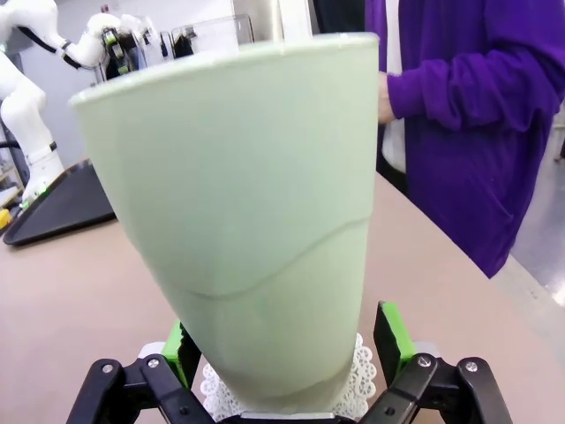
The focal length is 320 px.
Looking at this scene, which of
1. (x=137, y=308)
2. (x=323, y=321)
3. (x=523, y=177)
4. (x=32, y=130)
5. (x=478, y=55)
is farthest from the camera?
(x=32, y=130)

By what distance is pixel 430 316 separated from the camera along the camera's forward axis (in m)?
0.178

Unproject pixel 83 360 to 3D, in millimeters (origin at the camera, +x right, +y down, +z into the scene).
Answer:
(-142, 98, 177)

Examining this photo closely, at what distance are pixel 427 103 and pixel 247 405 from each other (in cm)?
40.9

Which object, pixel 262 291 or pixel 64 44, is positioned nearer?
pixel 262 291

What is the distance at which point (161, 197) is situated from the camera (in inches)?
2.46

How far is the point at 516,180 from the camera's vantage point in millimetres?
417

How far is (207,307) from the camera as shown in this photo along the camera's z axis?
0.082 m

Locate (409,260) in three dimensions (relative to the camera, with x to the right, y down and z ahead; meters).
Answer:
(0.091, 0.030, 0.226)

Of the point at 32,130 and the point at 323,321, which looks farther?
the point at 32,130

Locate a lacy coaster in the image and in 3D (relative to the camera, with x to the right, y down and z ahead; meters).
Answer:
[357,392], at (0.036, 0.088, 0.145)

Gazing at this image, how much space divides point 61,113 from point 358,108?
4567mm

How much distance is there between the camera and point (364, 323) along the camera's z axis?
0.184 m

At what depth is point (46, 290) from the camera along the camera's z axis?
25.2 cm

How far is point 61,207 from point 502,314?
57.0 centimetres

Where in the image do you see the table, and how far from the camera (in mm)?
(71,301), 234 mm

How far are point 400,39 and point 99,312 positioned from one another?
51.9cm

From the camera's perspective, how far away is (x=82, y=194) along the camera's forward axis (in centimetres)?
45.3

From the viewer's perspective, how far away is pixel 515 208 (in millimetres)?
444
